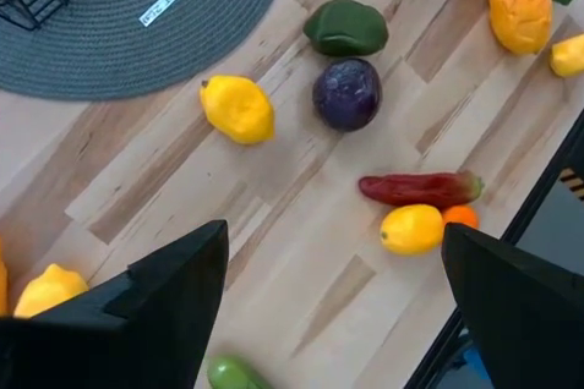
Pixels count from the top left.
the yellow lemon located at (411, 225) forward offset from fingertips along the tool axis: 23.2 cm
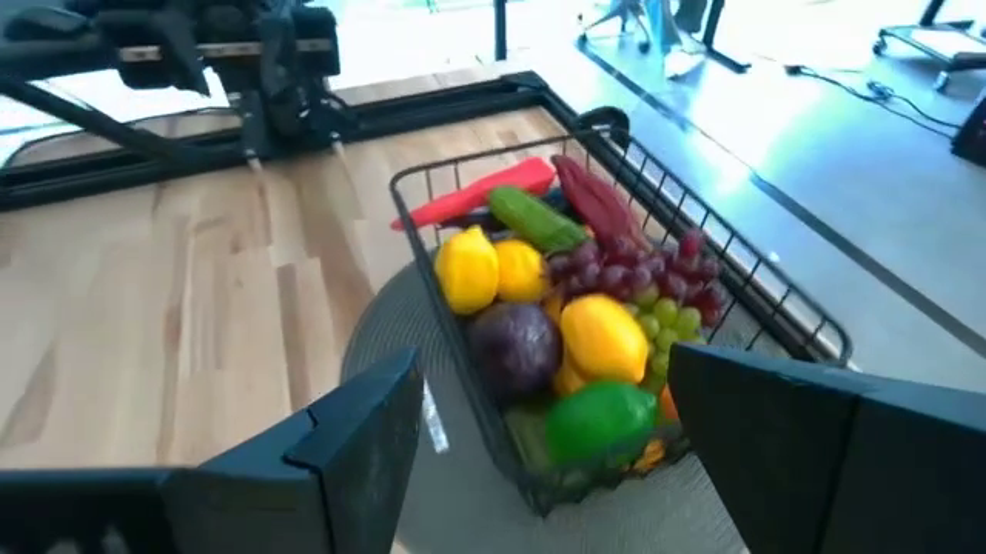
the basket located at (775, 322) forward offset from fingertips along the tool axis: 30.9 cm
